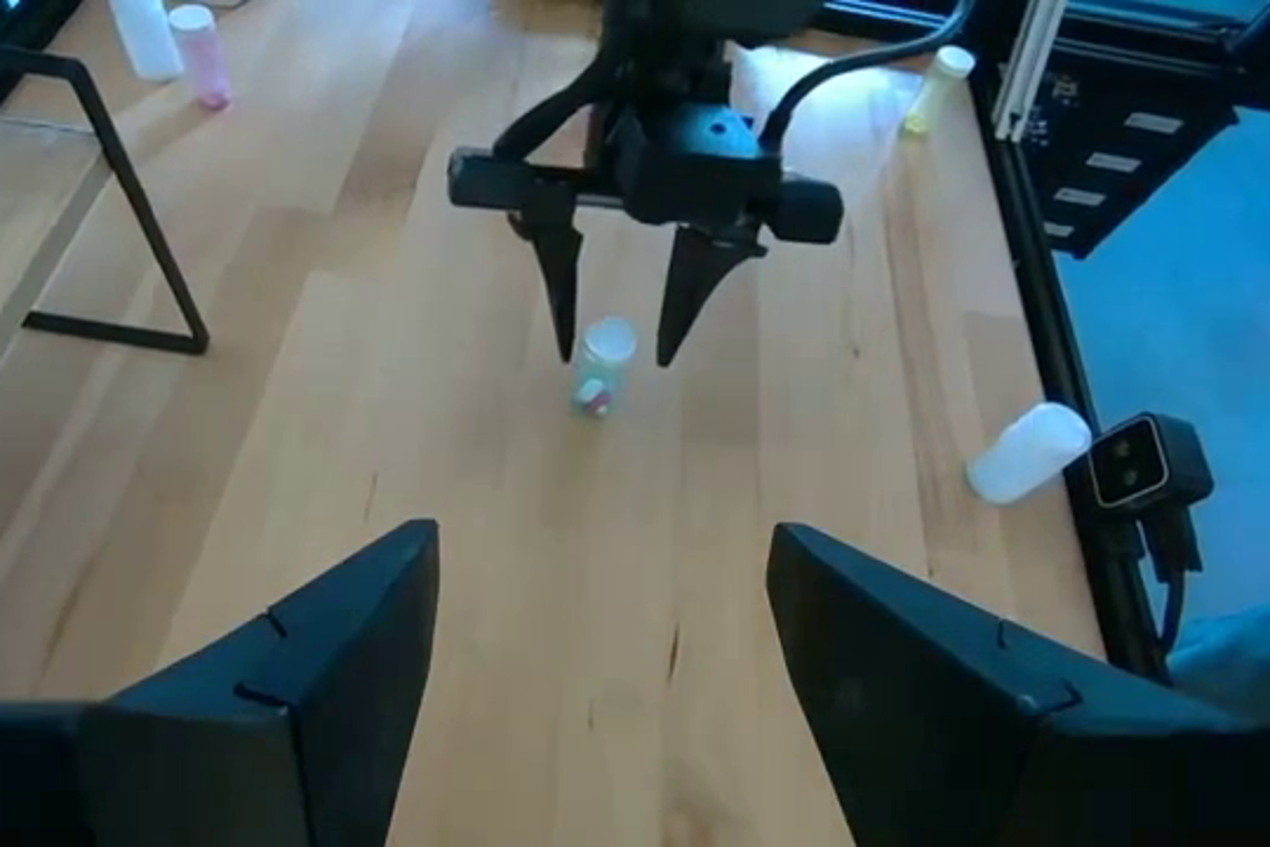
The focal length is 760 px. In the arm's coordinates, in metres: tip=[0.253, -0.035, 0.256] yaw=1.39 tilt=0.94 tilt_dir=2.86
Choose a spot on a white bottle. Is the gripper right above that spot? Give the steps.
White bottle: pixel (1038, 445)
Spot straight below the gripper: (480, 808)
Offset right in the picture ≈ 0.283 m
Offset up in the picture ≈ 0.167 m
Picture right, in the arm's axes = (cos(yaw), sin(yaw)) = (cos(1.39), sin(1.39)) = (0.180, 0.984)
Picture up, in the arm's axes = (-sin(yaw), cos(yaw)) = (-0.984, 0.180)
Move = offset right × picture right + offset up × picture up = 0.283 × (0.180, 0.984) + 0.167 × (-0.984, 0.180) = (-0.113, 0.309) m
Goal = tip + move = (0.253, -0.035) + (-0.113, 0.309) = (0.140, 0.274) m
Length of the move = √((-0.113)² + 0.309²) = 0.329 m
Lined up (within 0.02 m)? 0.329 ≥ 0.02, so no
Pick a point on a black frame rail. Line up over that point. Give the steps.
Black frame rail: pixel (36, 59)
Spot straight below the gripper: (480, 808)
Offset right in the picture ≈ -0.186 m
Offset up in the picture ≈ 0.223 m
Picture right, in the arm's axes = (cos(yaw), sin(yaw)) = (cos(1.39), sin(1.39)) = (0.180, 0.984)
Picture up, in the arm's axes = (-sin(yaw), cos(yaw)) = (-0.984, 0.180)
Move = offset right × picture right + offset up × picture up = -0.186 × (0.180, 0.984) + 0.223 × (-0.984, 0.180) = (-0.253, -0.143) m
Goal = tip + move = (0.253, -0.035) + (-0.253, -0.143) = (0.000, -0.178) m
Length of the move = √((-0.253)² + (-0.143)²) = 0.291 m
Already lined up (within 0.02 m)? 0.291 ≥ 0.02, so no
